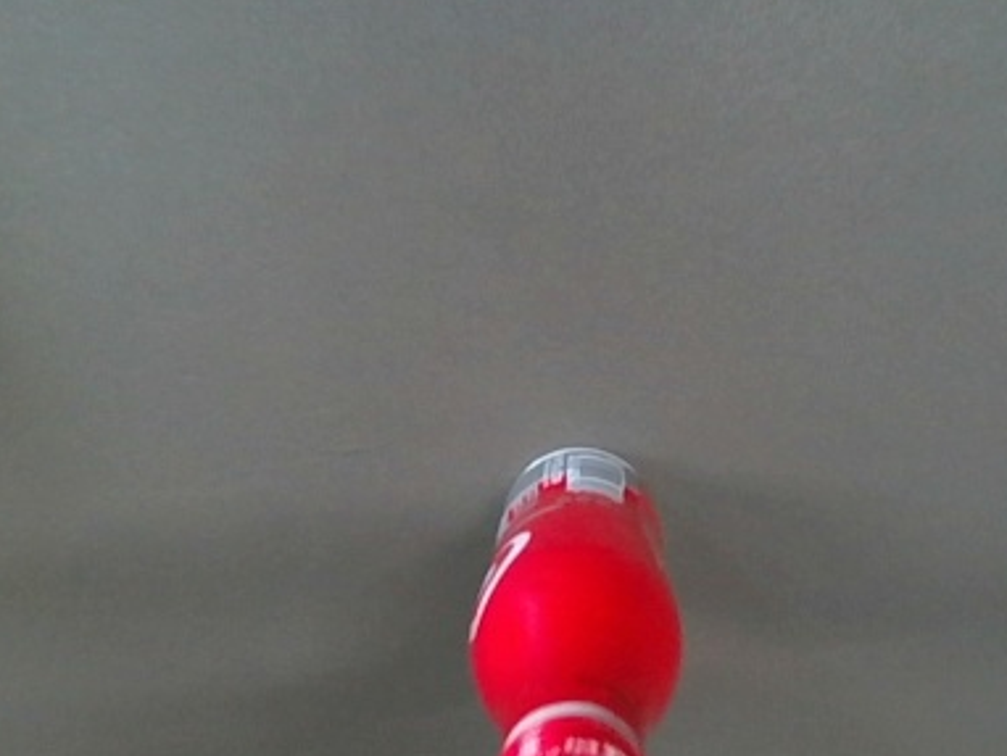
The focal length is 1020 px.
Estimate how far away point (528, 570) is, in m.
0.229
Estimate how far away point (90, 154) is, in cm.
31.0
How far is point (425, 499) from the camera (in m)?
0.339
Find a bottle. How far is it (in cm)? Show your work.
Pixel: (575, 644)
Edge pixels: (473, 670), (678, 670)
Size in pixels = 678 - 473 = 205 px
Actual size ≈ 4.5 cm
Distance = focal length × actual size / size in pixels = 1020 × 4.5 / 205 = 22.4 cm
